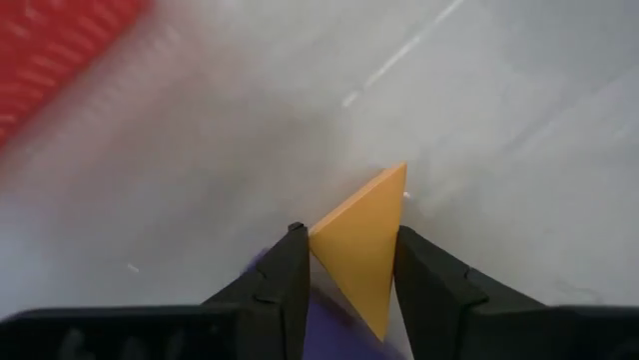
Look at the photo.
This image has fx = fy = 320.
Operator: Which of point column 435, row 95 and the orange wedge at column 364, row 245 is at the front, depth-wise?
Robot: The orange wedge at column 364, row 245, it seems.
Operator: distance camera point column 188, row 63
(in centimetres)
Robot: Its depth is about 13.9 cm.
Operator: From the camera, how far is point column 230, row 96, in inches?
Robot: Around 5.5 in.
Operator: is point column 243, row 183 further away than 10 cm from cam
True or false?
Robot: true
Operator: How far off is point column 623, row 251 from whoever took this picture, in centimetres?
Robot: The camera is 13.5 cm from point column 623, row 251.
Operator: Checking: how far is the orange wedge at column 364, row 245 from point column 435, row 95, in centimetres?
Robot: Straight line: 7.6 cm.
